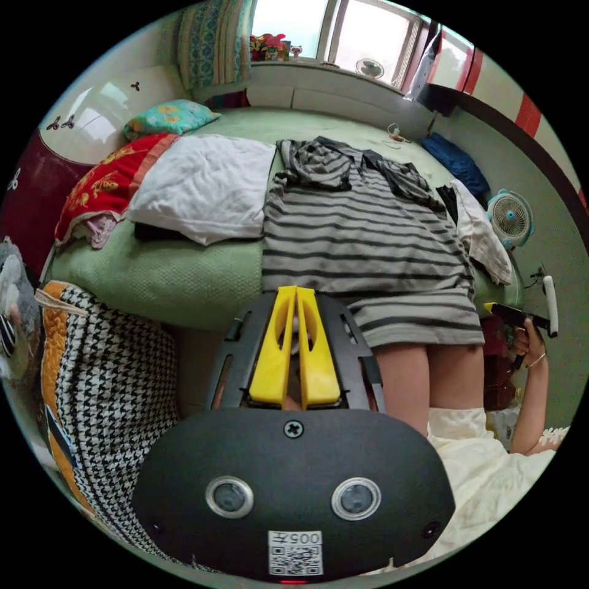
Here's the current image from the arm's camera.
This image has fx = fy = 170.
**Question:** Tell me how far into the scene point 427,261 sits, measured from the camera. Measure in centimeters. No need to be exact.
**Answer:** 38 cm

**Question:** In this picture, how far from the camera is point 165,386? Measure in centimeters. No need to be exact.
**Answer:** 53 cm

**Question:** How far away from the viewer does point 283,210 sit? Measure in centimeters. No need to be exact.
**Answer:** 38 cm

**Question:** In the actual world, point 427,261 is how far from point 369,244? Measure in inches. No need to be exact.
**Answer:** 7 in

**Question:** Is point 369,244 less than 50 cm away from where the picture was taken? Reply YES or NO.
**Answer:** YES

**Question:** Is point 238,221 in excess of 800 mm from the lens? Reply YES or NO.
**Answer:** NO

